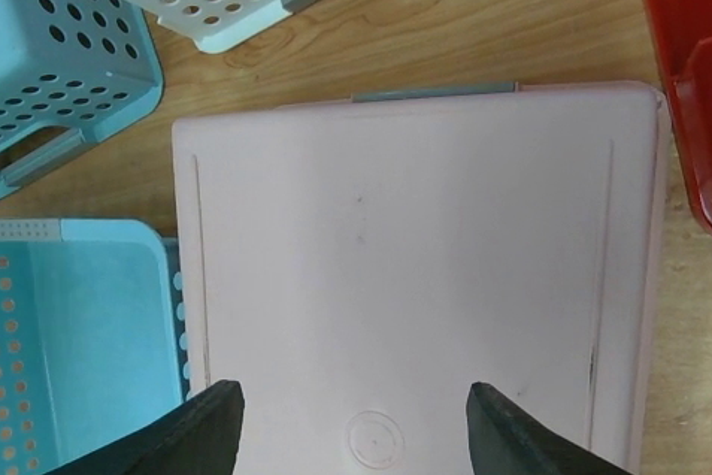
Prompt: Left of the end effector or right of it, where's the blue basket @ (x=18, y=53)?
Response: left

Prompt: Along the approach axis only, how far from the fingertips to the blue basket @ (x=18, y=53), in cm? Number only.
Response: 19.2

